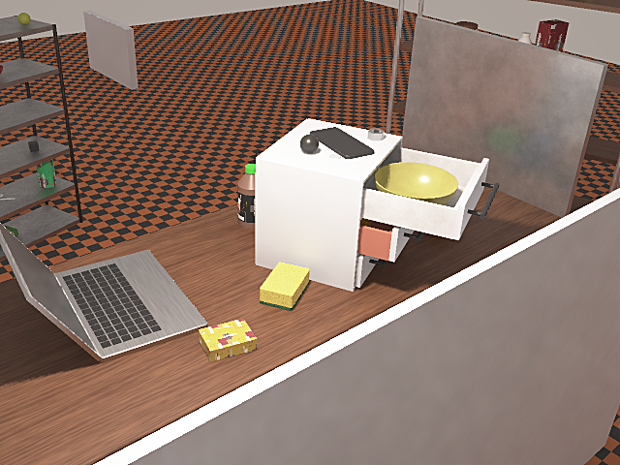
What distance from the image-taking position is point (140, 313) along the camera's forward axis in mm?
1316

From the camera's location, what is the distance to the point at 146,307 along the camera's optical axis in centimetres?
133.5

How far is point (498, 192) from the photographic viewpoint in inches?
74.37

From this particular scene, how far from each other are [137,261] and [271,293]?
32.7 cm

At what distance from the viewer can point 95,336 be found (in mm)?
1251

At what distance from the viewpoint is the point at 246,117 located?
4.04 meters

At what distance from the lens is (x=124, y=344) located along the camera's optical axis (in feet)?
4.05

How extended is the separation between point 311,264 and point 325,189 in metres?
0.18

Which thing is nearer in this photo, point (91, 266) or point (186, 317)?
point (186, 317)

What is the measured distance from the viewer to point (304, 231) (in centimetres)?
141.6

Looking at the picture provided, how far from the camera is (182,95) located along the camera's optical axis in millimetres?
4340

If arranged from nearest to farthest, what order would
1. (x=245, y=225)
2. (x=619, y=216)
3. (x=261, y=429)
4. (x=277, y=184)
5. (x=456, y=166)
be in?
(x=261, y=429) < (x=619, y=216) < (x=277, y=184) < (x=456, y=166) < (x=245, y=225)

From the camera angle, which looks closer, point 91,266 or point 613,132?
point 91,266

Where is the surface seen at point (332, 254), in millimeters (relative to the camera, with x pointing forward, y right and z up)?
(1413, 47, -45)

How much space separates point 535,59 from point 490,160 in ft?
1.00

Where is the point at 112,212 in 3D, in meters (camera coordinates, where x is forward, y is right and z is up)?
(2.951, -0.852, 0.086)

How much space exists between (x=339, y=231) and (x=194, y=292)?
1.066ft
